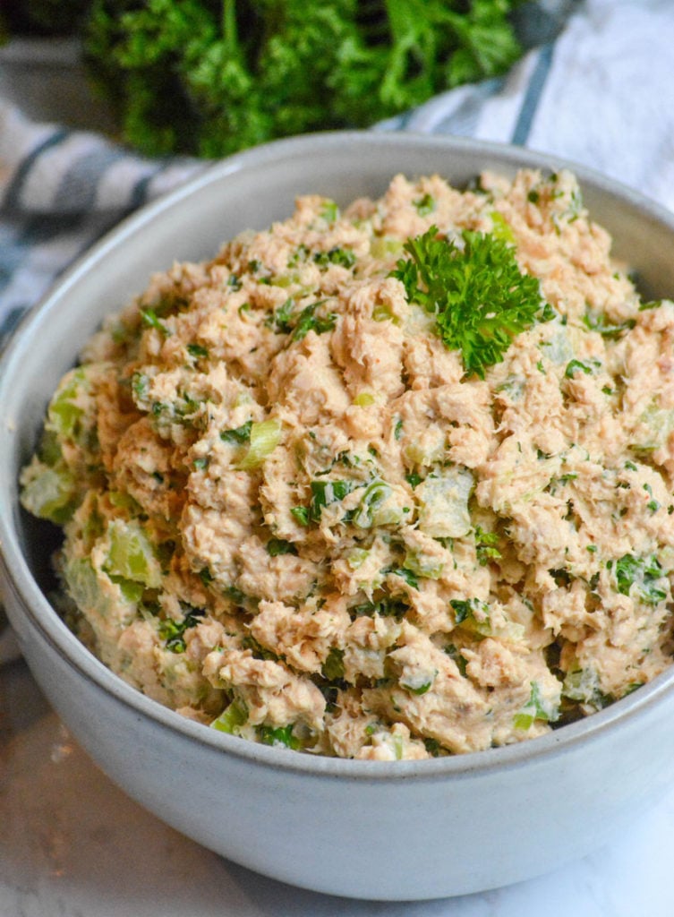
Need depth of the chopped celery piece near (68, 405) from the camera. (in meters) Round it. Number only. 0.39
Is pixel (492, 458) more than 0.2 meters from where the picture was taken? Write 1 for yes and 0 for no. 1
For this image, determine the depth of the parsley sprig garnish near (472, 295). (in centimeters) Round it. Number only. 35
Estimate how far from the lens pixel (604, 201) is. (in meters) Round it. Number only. 0.41
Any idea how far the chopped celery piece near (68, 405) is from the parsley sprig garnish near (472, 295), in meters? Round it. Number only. 0.10
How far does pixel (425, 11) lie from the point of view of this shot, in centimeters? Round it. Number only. 52
